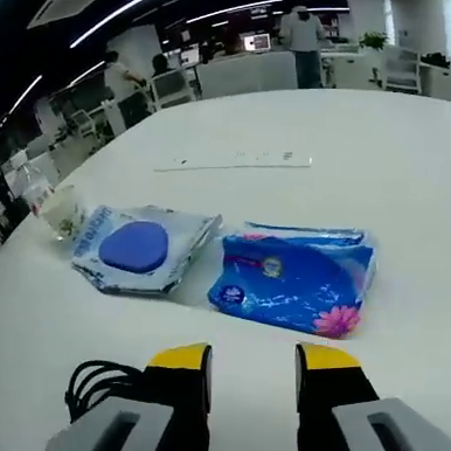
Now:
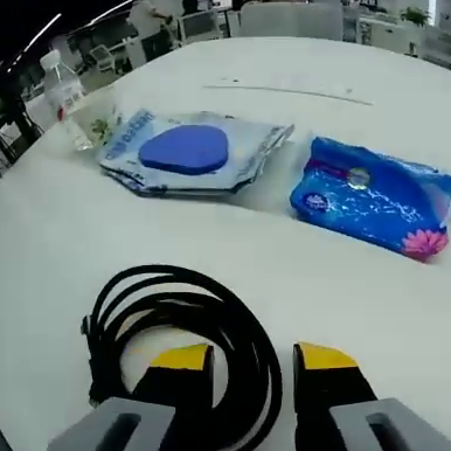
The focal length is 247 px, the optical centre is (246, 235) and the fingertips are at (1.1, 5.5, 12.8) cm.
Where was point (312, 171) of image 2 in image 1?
[230, 264]
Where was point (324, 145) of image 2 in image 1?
[237, 241]
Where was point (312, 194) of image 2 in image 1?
[230, 287]
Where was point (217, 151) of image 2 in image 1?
[157, 249]
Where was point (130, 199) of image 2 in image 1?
[93, 295]
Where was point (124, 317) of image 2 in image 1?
[91, 392]
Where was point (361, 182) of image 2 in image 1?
[274, 270]
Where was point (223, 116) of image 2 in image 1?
[165, 210]
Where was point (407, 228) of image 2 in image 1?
[320, 308]
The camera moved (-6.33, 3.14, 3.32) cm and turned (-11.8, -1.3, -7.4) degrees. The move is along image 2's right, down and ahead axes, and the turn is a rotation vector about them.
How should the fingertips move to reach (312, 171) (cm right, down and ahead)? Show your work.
In image 1: (230, 264)
Lens distortion: small
Without the rotation = (230, 264) rotated by (11.8, 1.3, 7.4) degrees = (235, 211)
Parallax in x = 235 - 312 = -77 px
Pixels from centre = 235 - 246 = -11 px
Depth = (focal length × move right - pixels from centre × move ahead) / parallax = (247 × (-6.33) - (-11) × 3.32) / (-77) = (-1563.51 - (-36.52)) / (-77) = -1526.99 / (-77) = 19.8 cm
Right of the camera ≈ 5.6 cm
Down from the camera ≈ -5.4 cm
From the fingertips = (right, down, depth) - fingertips = (5.6, -5.4, 19.8) - (1.1, 5.5, 12.8) = (4.5, -10.9, 7.0) cm
If I closed now, would that point be between the fingertips? no
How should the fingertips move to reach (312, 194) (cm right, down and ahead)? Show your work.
In image 1: (230, 287)
Lens distortion: small
Without the rotation = (230, 287) rotated by (11.8, 1.3, 7.4) degrees = (233, 233)
Parallax in x = 233 - 312 = -79 px
Pixels from centre = 233 - 246 = -13 px
Depth = (focal length × move right - pixels from centre × move ahead) / parallax = (247 × (-6.33) - (-13) × 3.32) / (-79) = (-1563.51 - (-43.16)) / (-79) = -1520.35 / (-79) = 19.2 cm
Right of the camera ≈ 5.3 cm
Down from the camera ≈ -3.3 cm
From the fingertips = (right, down, depth) - fingertips = (5.3, -3.3, 19.2) - (1.1, 5.5, 12.8) = (4.2, -8.8, 6.4) cm
If I closed now, would that point be between the fingertips? no
